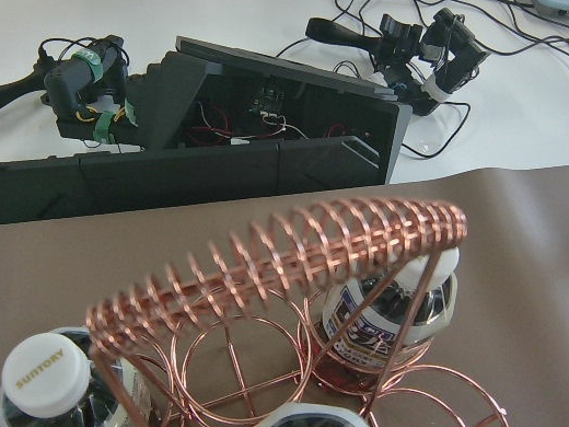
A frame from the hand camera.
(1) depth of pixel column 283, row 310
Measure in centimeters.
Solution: Around 44.8 centimetres.
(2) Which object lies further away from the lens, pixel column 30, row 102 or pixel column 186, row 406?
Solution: My answer is pixel column 30, row 102.
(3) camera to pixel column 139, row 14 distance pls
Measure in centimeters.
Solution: The depth is 81.1 centimetres.
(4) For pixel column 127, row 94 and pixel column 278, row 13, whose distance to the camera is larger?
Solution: Pixel column 278, row 13 is the more distant one.
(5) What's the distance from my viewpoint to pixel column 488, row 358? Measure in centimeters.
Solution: Roughly 43.3 centimetres from the viewpoint.
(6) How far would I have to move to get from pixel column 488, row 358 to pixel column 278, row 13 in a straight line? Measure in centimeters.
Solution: Close to 62.6 centimetres.
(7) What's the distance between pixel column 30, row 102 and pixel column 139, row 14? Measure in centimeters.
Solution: The distance is about 23.5 centimetres.
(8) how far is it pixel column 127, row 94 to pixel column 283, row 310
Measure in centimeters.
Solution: It comes to 31.2 centimetres.
